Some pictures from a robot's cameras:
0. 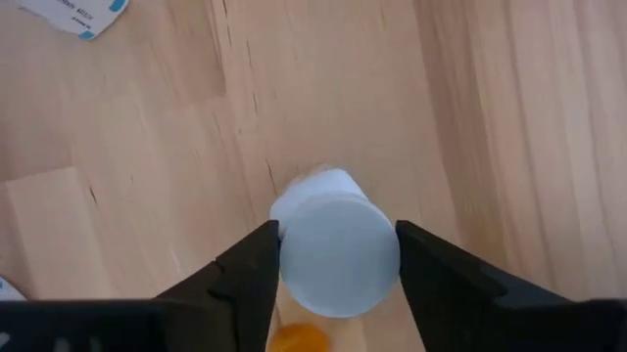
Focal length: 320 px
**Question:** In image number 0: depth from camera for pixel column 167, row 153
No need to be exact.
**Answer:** 0.18 m

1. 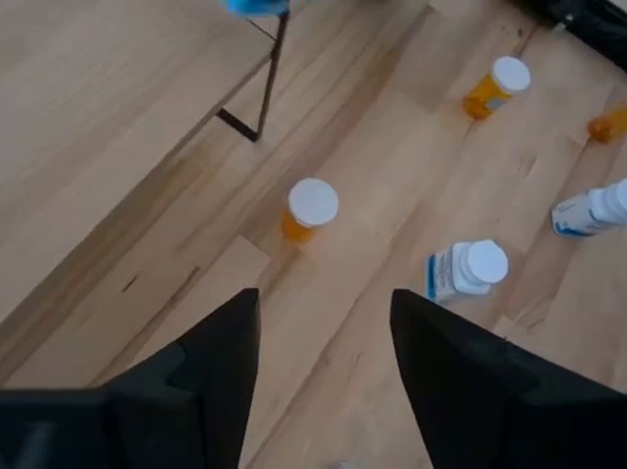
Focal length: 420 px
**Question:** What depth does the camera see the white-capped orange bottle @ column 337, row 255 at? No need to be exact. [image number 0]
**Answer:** 0.10 m

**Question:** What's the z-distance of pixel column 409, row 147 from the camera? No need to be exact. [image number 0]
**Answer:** 0.18 m

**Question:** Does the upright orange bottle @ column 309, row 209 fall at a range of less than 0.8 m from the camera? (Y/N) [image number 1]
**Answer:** Y

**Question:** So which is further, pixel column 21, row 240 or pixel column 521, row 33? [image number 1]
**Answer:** Pixel column 521, row 33

